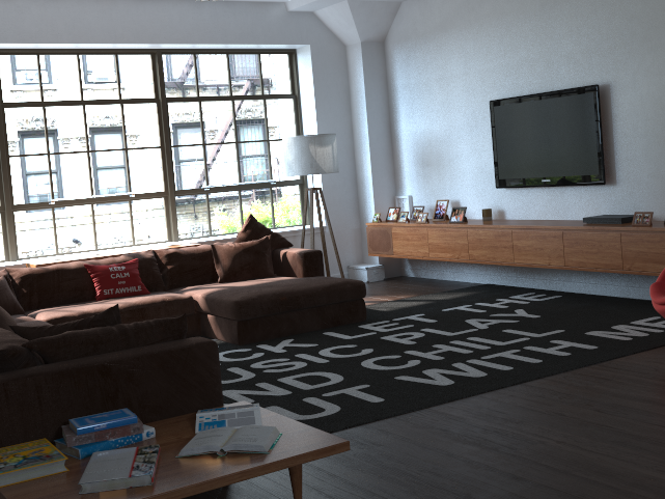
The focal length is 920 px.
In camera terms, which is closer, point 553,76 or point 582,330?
point 582,330

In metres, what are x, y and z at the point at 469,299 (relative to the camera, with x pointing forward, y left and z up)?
(7.98, -1.19, -0.43)

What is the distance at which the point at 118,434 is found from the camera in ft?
11.5

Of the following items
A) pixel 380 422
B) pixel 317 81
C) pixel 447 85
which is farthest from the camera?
pixel 317 81

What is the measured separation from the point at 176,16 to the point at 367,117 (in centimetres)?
224

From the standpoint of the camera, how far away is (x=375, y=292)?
8.97 m

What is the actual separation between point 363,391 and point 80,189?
4729mm

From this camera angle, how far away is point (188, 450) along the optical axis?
3.32 metres

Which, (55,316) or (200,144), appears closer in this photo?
(55,316)

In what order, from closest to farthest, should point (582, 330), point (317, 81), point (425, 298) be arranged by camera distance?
point (582, 330) < point (425, 298) < point (317, 81)

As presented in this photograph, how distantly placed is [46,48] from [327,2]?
2.74 metres

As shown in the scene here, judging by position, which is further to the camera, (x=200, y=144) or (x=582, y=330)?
(x=200, y=144)

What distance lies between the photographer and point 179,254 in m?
8.00

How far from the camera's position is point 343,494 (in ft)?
11.7

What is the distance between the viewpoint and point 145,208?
9213 millimetres

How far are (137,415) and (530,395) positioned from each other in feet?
6.64

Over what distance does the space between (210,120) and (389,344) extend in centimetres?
410

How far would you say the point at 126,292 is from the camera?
7514mm

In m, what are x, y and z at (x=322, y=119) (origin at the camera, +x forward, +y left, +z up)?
(9.80, 0.11, 1.39)

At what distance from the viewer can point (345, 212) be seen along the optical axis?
9991 millimetres

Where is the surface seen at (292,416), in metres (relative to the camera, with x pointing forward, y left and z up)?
(4.73, 0.20, -0.85)

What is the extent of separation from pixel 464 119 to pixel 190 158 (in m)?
2.80

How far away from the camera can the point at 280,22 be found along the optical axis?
9.49 metres
